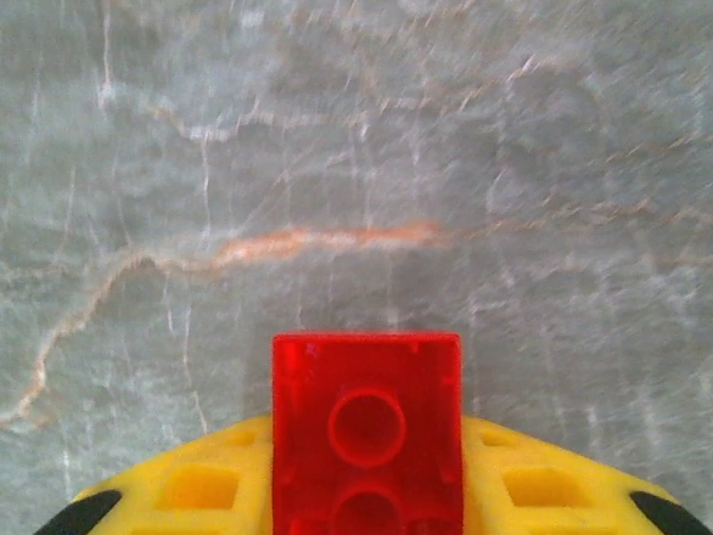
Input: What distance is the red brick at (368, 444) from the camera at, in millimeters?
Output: 77 millimeters
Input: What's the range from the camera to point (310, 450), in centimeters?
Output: 7.9 centimeters
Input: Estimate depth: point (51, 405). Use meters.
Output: 0.110 meters
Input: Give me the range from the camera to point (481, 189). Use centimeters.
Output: 11.3 centimeters
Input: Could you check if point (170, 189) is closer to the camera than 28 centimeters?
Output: Yep
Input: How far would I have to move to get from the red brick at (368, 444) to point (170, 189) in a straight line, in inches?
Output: 3.0 inches
